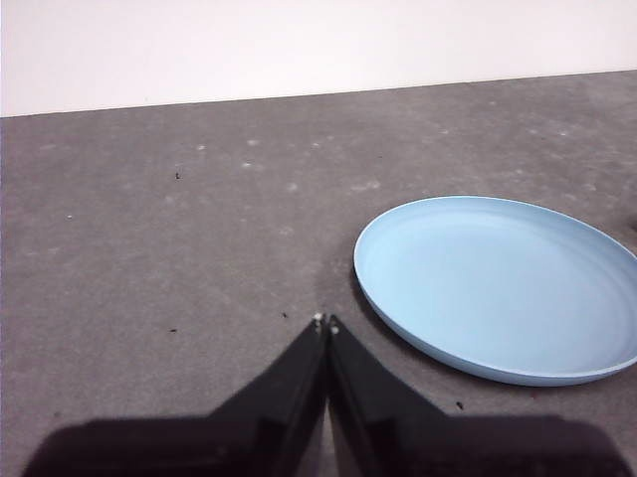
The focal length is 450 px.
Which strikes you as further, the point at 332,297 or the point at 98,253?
the point at 98,253

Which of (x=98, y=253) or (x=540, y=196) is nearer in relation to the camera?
(x=98, y=253)

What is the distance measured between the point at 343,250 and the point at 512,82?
629 millimetres

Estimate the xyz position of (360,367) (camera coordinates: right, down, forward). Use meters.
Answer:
(0.007, 0.027, 0.097)

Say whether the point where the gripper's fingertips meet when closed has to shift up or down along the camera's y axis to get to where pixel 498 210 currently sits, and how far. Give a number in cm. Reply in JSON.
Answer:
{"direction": "up", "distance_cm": 5.5}

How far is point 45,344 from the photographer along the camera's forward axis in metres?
0.283

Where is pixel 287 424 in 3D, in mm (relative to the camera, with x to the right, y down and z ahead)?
(-6, 30, 74)

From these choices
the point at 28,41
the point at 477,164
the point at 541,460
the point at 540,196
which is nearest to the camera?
the point at 541,460

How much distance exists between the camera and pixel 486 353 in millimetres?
275

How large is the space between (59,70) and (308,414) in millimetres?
726

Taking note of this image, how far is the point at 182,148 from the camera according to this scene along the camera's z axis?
1.837 feet

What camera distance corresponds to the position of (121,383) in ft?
0.848

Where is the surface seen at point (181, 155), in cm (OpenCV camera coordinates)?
(-17.2, -10.0, 54.1)

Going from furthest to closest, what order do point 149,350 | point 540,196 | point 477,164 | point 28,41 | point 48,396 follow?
1. point 28,41
2. point 477,164
3. point 540,196
4. point 149,350
5. point 48,396

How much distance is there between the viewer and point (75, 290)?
0.327 metres

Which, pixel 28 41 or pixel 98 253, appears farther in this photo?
pixel 28 41

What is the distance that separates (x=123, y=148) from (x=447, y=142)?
405mm

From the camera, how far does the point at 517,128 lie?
2.057ft

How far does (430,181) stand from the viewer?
0.489 metres

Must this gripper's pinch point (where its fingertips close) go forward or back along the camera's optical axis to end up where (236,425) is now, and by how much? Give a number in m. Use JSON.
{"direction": "back", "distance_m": 0.067}

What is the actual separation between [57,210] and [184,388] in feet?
0.871

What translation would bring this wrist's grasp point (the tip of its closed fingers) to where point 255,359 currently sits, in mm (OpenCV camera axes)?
(-44, 43, 150)

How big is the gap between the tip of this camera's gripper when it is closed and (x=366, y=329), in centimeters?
17.7

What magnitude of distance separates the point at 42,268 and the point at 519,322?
1.146 ft

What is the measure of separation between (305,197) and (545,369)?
269mm

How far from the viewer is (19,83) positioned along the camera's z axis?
2.105ft

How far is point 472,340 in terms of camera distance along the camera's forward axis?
28.4 cm
